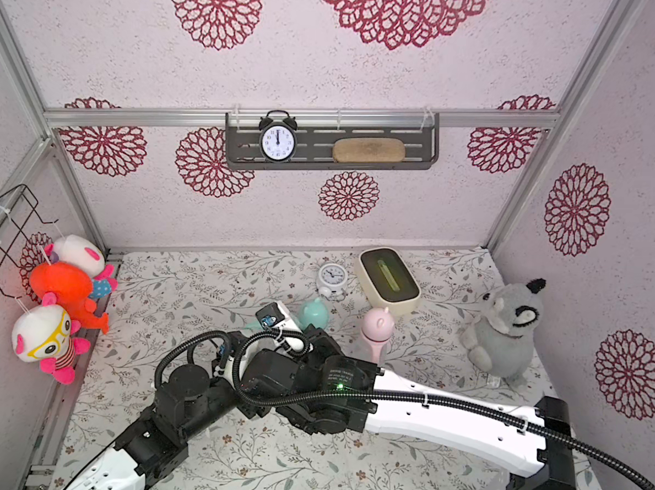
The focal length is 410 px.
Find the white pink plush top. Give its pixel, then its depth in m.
(69, 249), 0.954 m
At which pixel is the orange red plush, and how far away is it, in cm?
(68, 281), 90.9 cm
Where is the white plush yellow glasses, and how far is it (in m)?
(44, 334), 0.817 m
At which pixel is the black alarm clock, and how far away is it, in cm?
(278, 141), 91.4 cm
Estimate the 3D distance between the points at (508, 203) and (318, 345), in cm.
85.4
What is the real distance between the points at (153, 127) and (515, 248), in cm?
104.2
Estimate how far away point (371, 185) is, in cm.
111.9
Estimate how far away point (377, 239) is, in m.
1.271
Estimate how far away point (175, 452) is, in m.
0.574
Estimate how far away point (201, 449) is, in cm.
86.6
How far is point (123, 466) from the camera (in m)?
0.537
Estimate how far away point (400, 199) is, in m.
1.157
